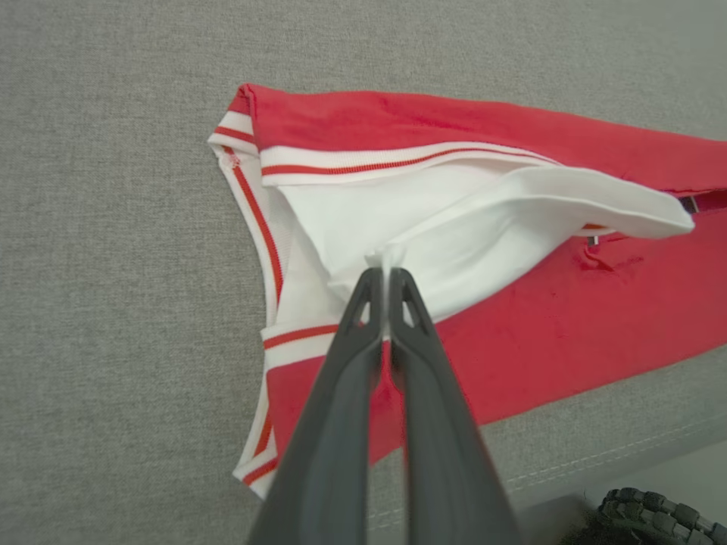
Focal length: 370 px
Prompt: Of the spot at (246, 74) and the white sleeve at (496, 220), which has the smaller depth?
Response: The white sleeve at (496, 220) sits closer.

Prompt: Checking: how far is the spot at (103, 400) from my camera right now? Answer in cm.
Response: Approximately 14.1 cm.

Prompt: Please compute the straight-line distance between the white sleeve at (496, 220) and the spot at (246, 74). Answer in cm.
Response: About 15.2 cm apart.

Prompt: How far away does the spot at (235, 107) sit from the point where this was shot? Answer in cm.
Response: The depth is 17.3 cm.

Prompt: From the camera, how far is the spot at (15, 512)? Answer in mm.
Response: Close to 128 mm.

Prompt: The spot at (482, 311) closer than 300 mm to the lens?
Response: Yes

